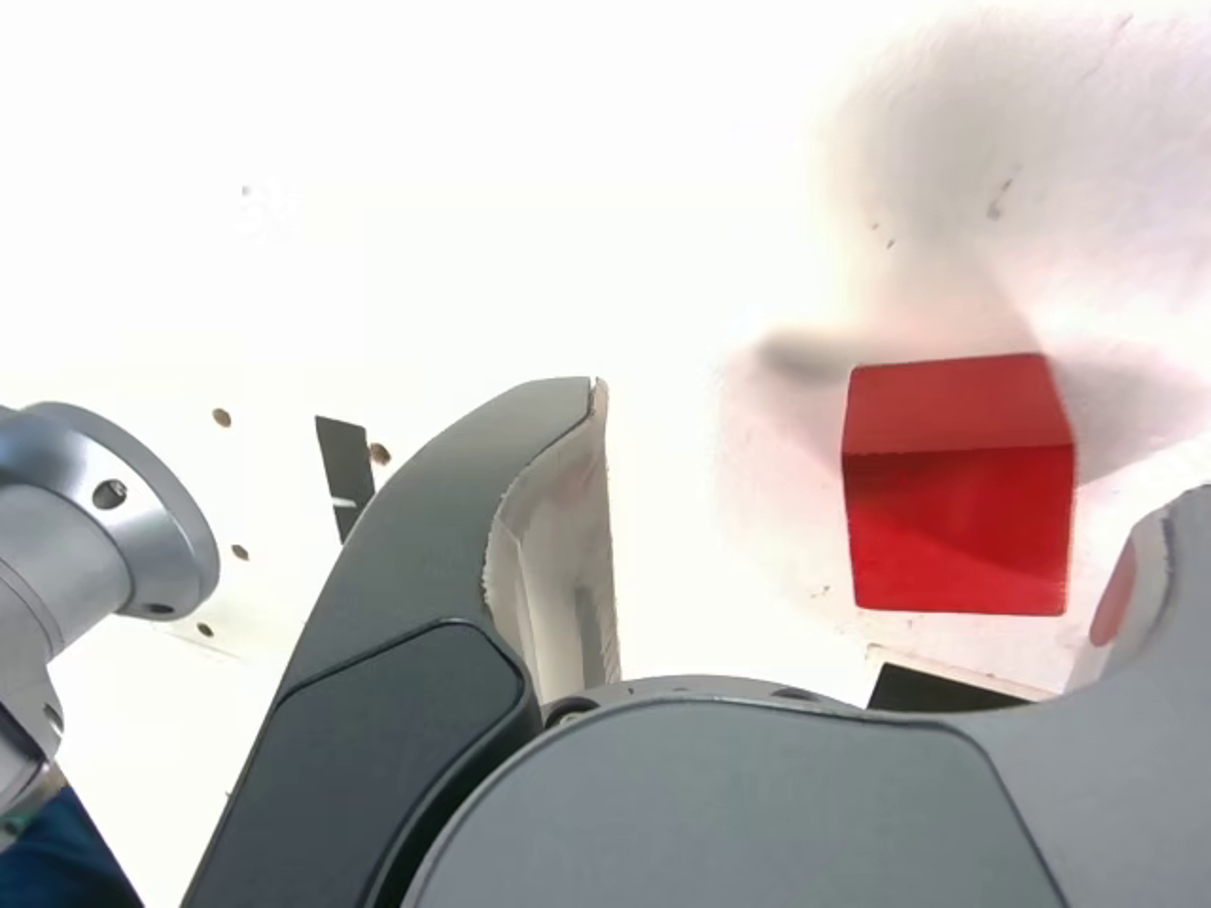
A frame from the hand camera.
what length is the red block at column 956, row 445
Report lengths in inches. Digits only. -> 2.2
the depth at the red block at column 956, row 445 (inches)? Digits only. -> 5.3
